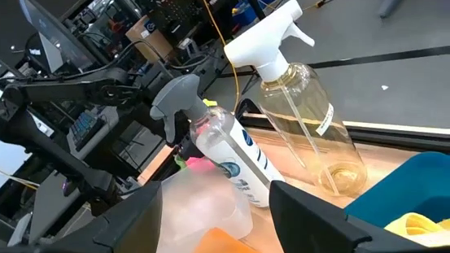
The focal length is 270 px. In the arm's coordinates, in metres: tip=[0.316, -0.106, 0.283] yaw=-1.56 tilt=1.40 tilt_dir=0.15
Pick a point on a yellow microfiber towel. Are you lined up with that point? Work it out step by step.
Yellow microfiber towel: pixel (414, 227)
Spot straight below the gripper: below the image
Offset right in the image: about 0.080 m
Offset up in the image: about 0.092 m
Image right, in the arm's axes = (cos(yaw), sin(yaw)) = (cos(-1.56), sin(-1.56)) = (0.011, -1.000)
Image up, in the arm's axes = (-sin(yaw), cos(yaw)) = (1.000, 0.011)
Move = offset right * image right + offset up * image up = 0.080 * (0.011, -1.000) + 0.092 * (1.000, 0.011) = (0.093, -0.079) m
New position = tip + move = (0.316, -0.106) + (0.093, -0.079) = (0.409, -0.185) m
Distance to move = sqrt(0.093^2 + (-0.079)^2) = 0.122 m
Lined up (within 0.02 m)? 0.122 >= 0.02, so no
